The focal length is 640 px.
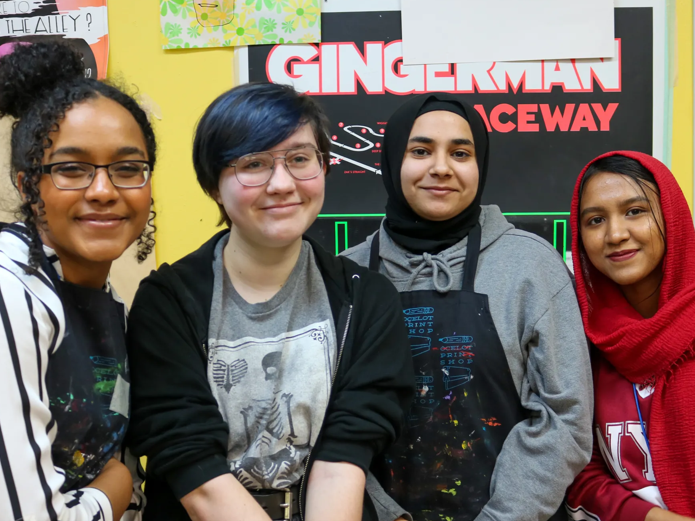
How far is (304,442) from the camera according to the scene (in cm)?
103

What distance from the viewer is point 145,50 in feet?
7.10

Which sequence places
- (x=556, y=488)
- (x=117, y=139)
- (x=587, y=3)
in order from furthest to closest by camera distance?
(x=587, y=3) > (x=556, y=488) > (x=117, y=139)

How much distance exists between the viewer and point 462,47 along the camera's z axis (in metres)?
2.08

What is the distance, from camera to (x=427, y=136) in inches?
54.3

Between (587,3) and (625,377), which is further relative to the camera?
(587,3)

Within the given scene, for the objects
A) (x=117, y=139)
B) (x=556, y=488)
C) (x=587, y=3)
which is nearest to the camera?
(x=117, y=139)

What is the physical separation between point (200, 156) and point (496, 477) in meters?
0.81

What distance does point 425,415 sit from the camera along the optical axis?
1.27 metres

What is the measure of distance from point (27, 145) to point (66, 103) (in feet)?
0.27

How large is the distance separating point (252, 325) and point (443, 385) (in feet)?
1.41

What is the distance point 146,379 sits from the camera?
1007mm

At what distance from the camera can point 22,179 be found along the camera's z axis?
98 cm

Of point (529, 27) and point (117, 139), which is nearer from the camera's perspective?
point (117, 139)

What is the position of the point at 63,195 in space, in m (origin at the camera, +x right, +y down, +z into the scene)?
(-0.42, -0.09, 0.95)

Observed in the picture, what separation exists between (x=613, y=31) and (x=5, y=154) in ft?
5.91

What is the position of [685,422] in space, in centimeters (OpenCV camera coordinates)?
(64, 31, 120)

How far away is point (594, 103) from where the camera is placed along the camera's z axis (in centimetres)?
208

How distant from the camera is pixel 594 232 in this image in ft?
4.42

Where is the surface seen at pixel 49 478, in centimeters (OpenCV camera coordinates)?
(-39, 28, 83)

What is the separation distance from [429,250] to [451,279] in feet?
0.28

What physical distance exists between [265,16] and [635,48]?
1.19 metres

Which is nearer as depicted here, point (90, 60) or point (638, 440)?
point (638, 440)
